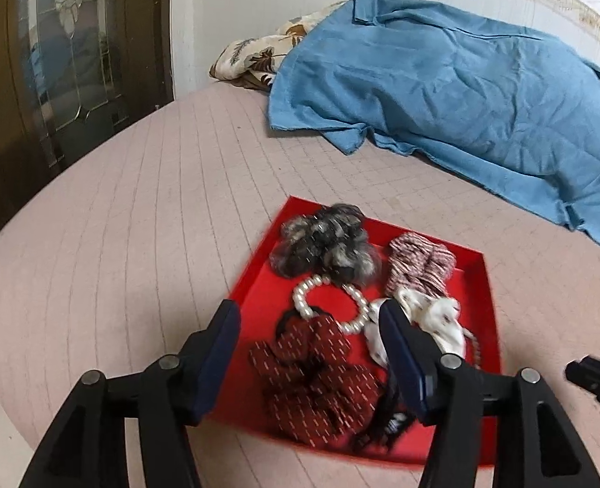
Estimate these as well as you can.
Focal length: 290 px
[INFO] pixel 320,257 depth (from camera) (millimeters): 254
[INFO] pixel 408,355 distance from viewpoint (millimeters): 80
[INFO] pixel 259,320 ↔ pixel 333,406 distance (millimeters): 101
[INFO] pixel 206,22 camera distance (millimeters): 791
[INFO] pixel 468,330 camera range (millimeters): 243
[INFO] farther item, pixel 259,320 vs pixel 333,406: pixel 259,320
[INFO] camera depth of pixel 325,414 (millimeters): 162
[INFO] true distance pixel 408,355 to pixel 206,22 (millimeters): 1183
